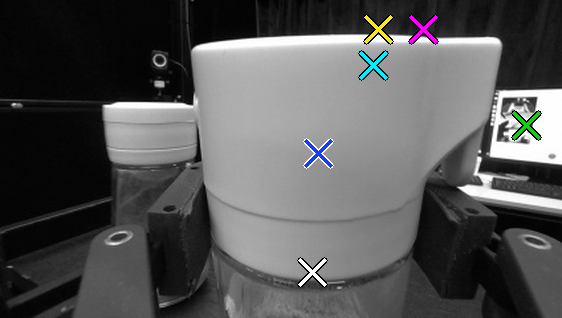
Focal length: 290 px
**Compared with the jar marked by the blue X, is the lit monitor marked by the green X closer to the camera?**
no

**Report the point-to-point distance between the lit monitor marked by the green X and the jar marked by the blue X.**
around 1995 mm

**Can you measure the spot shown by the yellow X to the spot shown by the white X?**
around 2831 mm

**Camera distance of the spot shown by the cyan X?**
around 49 mm

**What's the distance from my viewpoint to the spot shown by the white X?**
around 64 mm

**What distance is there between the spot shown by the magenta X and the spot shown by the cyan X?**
around 2785 mm

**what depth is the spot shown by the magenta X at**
around 2355 mm

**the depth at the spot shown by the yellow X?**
around 2507 mm

